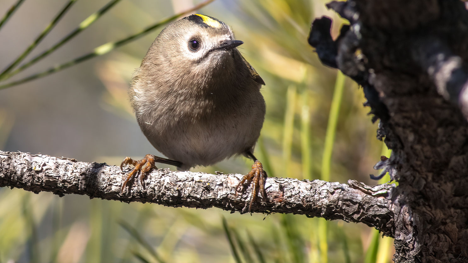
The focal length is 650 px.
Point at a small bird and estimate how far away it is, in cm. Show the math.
Position in the image: (198, 99)
Edges: (183, 17), (248, 209)
Span in the image = sqrt((248 - 183)**2 + (209 - 17)**2) = 203 px
Physical span ~ 7.7 cm
Depth = focal length * physical span / span in the image = 650 * 7.7 / 203 = 24.7 cm
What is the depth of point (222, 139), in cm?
24.3
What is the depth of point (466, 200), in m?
0.133
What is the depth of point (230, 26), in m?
0.257
